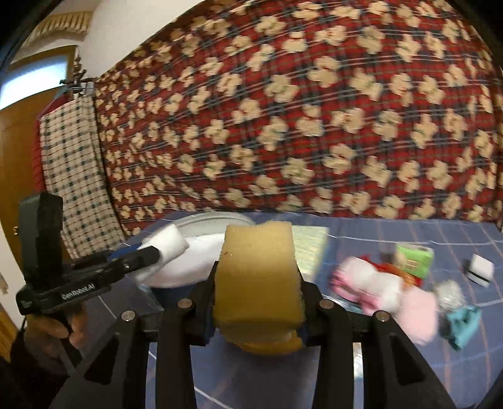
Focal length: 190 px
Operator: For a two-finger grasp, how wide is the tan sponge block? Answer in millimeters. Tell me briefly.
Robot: I'd say 40 millimeters.
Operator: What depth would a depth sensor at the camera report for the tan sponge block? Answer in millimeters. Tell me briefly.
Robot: 76 millimeters or so.
